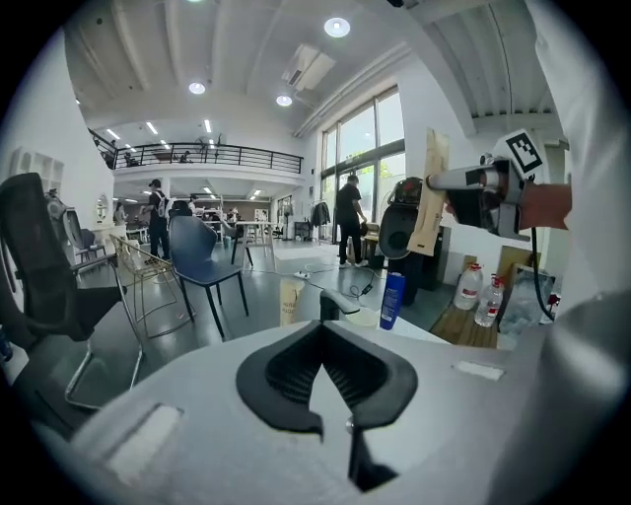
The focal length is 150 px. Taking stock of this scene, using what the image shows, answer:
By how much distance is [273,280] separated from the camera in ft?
6.260

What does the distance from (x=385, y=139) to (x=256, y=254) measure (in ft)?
13.803

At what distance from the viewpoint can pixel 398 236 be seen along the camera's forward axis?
114.7 centimetres

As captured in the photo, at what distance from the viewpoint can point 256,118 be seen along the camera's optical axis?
14.695 feet

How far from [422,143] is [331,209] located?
3.371 m

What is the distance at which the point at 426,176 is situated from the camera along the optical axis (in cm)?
19.0

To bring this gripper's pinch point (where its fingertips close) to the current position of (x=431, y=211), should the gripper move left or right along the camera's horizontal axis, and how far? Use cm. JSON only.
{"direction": "right", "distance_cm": 17.2}

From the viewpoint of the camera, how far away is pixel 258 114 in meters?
4.444

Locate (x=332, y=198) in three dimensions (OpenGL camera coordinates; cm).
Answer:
(53.4, 168.7, -494.6)

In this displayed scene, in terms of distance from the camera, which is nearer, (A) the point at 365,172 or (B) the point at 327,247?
(A) the point at 365,172

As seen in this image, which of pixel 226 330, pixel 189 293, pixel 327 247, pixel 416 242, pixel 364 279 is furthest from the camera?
pixel 327 247

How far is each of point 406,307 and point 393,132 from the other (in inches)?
149.87

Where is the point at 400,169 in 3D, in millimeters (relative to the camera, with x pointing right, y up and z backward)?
(1887, 1777, -2866)

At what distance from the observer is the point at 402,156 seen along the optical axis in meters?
2.767

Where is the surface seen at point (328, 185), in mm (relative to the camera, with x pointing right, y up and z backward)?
(413, 2208, -5058)

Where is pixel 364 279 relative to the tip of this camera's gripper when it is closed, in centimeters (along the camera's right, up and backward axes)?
(69.1, -42.3, -200.9)

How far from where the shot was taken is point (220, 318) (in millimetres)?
1043

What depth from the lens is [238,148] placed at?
458.6 centimetres

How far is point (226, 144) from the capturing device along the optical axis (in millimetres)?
4367

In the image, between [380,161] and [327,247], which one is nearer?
[380,161]

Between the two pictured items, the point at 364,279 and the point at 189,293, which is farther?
the point at 364,279

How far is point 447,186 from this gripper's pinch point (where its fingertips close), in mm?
236

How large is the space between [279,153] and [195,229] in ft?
18.335

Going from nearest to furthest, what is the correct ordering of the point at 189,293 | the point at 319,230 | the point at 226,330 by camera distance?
the point at 226,330 → the point at 189,293 → the point at 319,230

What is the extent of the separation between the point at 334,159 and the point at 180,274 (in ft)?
17.494

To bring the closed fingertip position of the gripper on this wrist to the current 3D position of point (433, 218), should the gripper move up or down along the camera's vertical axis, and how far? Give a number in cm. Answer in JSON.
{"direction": "up", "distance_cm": 10.0}

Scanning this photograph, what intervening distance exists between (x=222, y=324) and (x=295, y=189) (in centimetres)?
620.5
